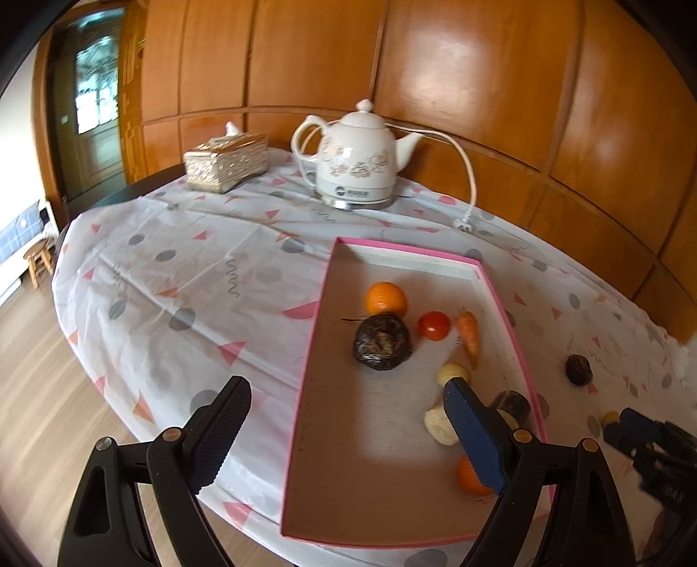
Input: What depth would a depth sensor at the camera report for the dark round fruit at (381,343)? Tell me briefly.
Output: Approximately 19.9cm.
Input: How far from the camera would you say the yellow-green fruit at (448,370) is? Answer in a sentence.
Output: It's 19.5cm away.
Input: Determine the physical width of the dark round fruit at (381,343). Tell me briefly.
Output: Probably around 4.5cm.
Input: If I'm looking through this camera, how far away is the white floral kettle at (359,158)? Answer in a sentence.
Output: Its depth is about 38.1cm.
